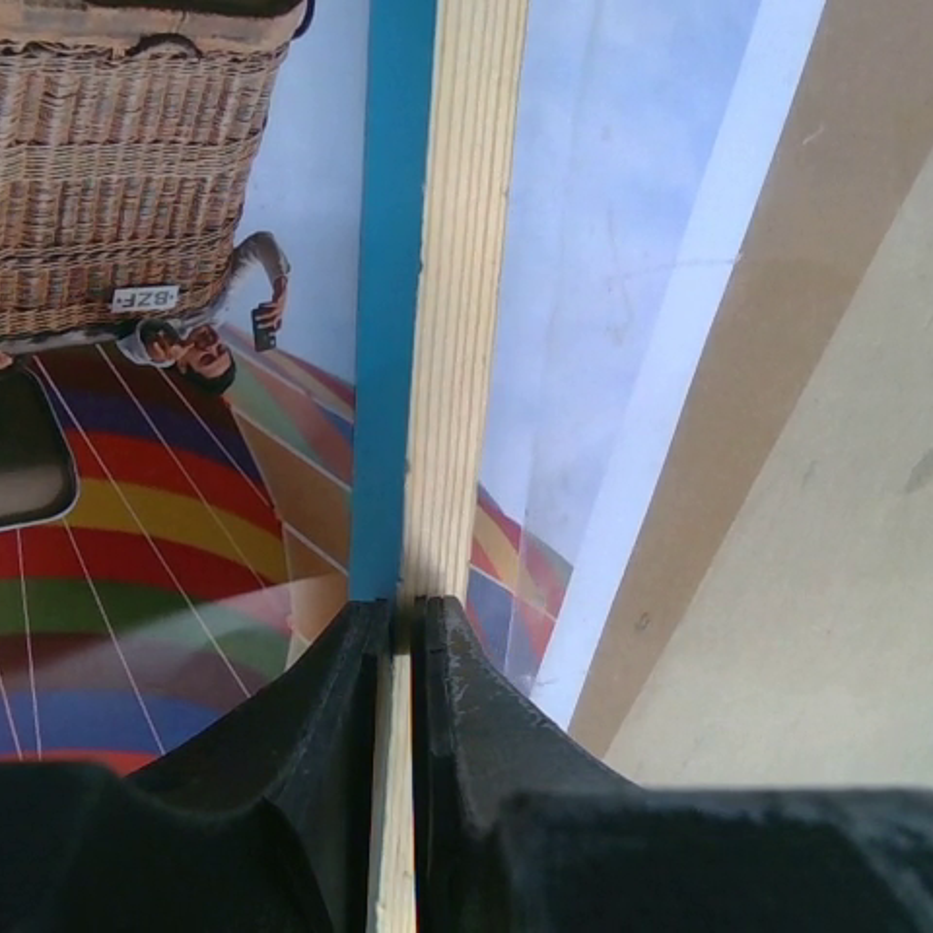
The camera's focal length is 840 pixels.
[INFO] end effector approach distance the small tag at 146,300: 2.2cm
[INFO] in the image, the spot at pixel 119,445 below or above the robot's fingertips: above
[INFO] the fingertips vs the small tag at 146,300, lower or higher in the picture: lower
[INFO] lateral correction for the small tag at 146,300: left
